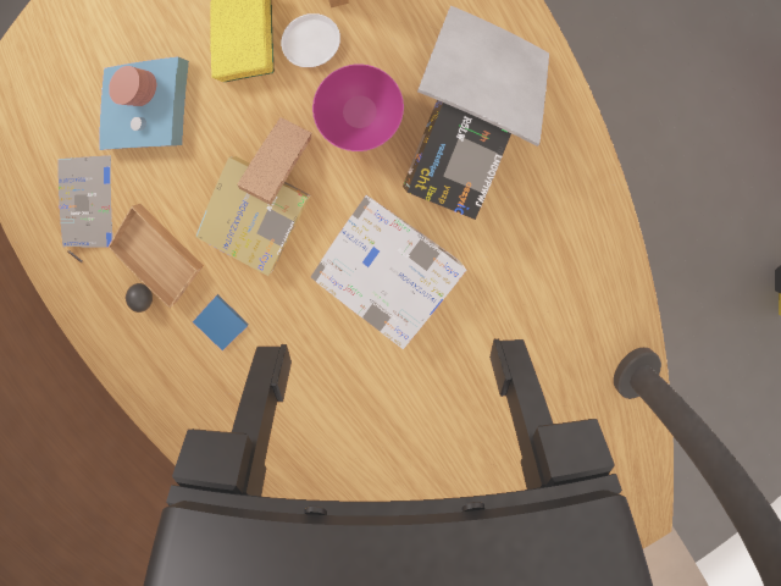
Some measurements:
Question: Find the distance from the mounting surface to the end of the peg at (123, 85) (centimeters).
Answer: 3.8

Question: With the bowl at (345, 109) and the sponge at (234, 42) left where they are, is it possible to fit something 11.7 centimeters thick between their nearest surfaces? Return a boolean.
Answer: False

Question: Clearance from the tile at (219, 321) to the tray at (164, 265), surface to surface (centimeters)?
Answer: 3.5

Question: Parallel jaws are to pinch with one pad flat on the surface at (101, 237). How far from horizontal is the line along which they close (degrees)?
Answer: 79

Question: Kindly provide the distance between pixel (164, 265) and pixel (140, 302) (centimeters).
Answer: 5.8

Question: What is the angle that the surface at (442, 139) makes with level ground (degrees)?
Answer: 0

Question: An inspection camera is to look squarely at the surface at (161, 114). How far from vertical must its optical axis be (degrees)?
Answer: 0

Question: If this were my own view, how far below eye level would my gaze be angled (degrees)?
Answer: 69

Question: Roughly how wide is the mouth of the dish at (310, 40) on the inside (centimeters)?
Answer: 6.4

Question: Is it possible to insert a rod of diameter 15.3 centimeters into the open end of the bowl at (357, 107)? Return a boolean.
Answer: False

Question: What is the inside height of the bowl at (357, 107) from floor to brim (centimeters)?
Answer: 4.7

